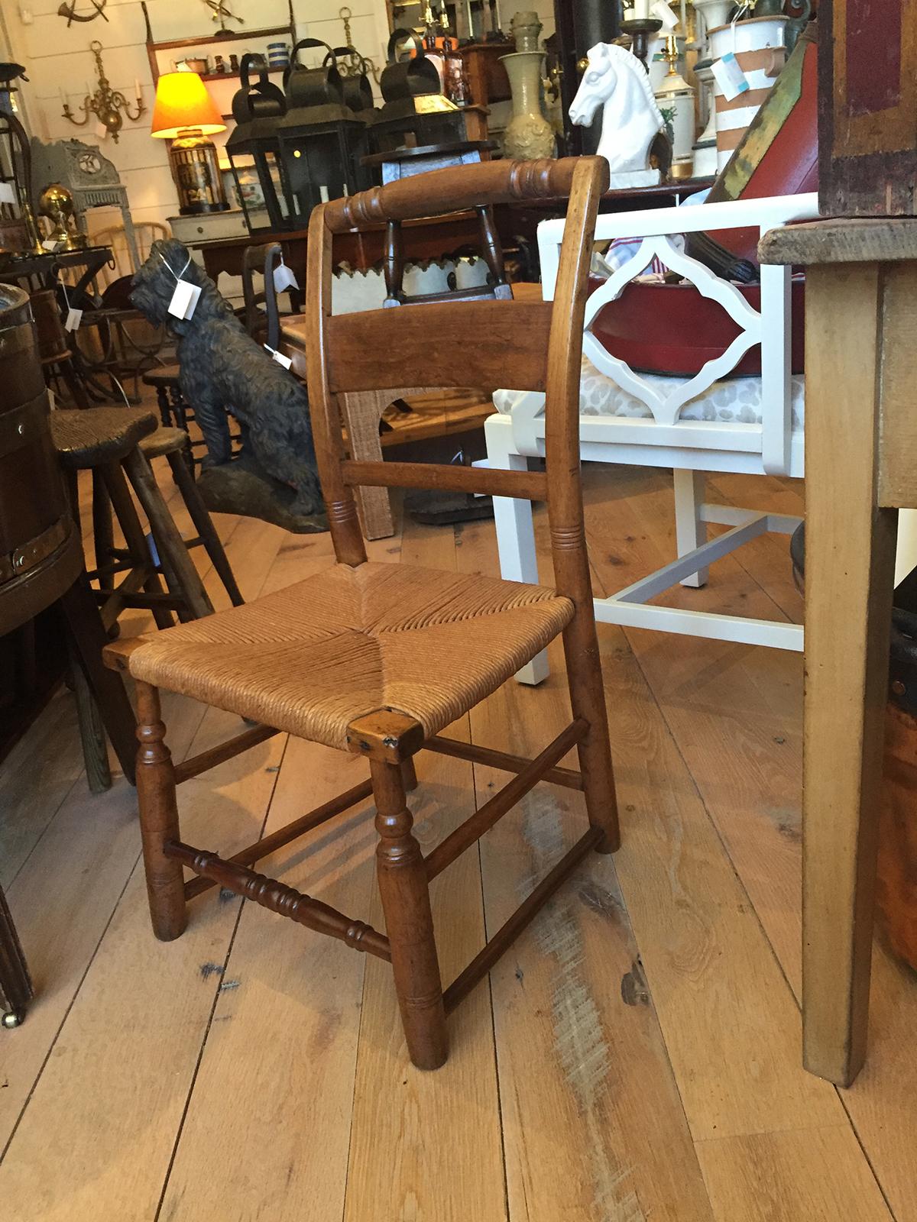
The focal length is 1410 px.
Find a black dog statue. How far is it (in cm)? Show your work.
Pixel: (234, 385)
Opposite edges: (153, 244), (317, 527)
Size in the image = sqrt((317 - 153)^2 + (527 - 244)^2) = 327 px
Real size ≈ 74.5 cm
Depth = focal length * real size / size in the image = 1410 * 74.5 / 327 = 321.2 cm
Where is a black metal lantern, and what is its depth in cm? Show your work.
Pixel: (295, 143)
Opposite edges: (280, 229), (312, 38)
Size in the image = sqrt((312 - 280)^2 + (229 - 38)^2) = 194 px
Real size ≈ 54.5 cm
Depth = focal length * real size / size in the image = 1410 * 54.5 / 194 = 396.1 cm
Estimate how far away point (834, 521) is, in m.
1.38
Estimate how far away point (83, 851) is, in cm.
196.8
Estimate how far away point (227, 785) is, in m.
2.08
